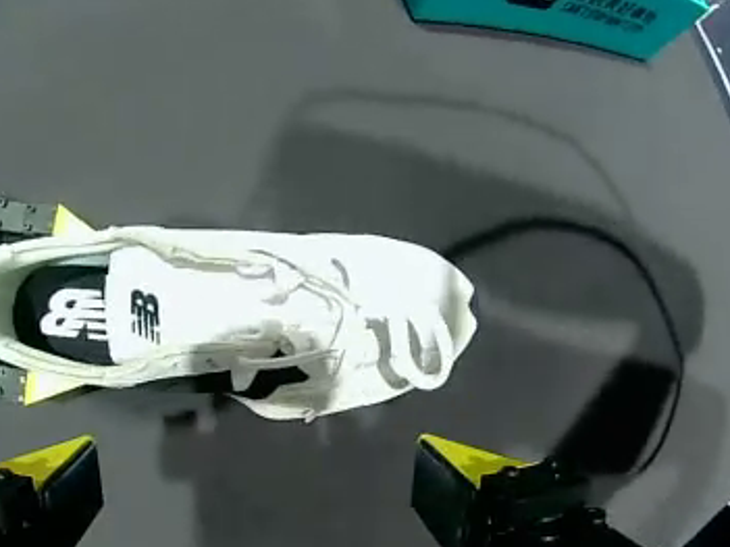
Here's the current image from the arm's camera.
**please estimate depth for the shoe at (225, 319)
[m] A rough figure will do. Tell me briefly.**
Depth: 0.19 m.

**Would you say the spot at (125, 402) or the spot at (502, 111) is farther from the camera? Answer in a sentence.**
It's the spot at (502, 111).

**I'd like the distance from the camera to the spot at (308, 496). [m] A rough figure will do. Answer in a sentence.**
The camera is 0.27 m from the spot at (308, 496).

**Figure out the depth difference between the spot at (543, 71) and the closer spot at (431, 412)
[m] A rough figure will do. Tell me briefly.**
By about 0.09 m.

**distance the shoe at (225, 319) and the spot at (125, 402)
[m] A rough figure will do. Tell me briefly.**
Around 0.13 m, point to point.

